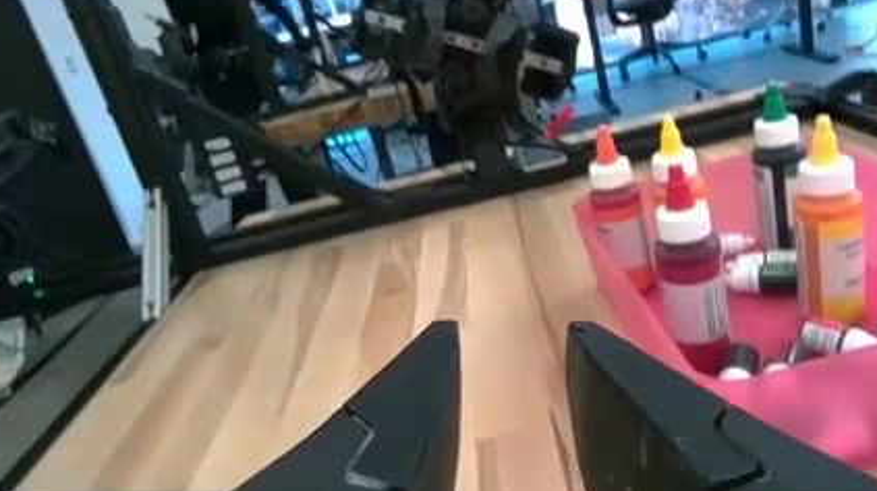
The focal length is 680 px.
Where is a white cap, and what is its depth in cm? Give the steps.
Location: (683, 226)
Edge pixels: (657, 226), (710, 220)
Apparent span = √((710 − 657)² + (226 − 220)²) = 53 px
Physical span ≈ 2.7 cm
Distance from the camera = focal length × physical span / apparent span = 680 × 2.7 / 53 = 34.6 cm
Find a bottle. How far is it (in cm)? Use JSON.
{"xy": [830, 204], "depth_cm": 35.8}
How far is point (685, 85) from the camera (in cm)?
362.4
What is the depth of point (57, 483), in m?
0.44
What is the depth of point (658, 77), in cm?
382.8
